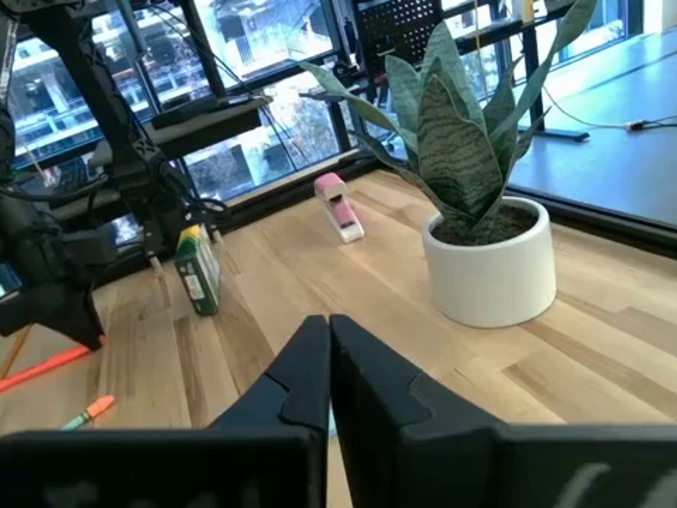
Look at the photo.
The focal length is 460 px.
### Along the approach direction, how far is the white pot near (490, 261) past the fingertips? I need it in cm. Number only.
21.8

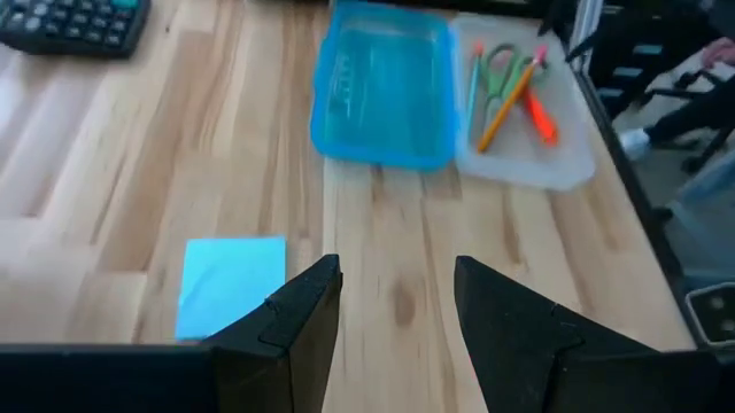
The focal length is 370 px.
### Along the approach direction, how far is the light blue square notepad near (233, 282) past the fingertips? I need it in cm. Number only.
15.1

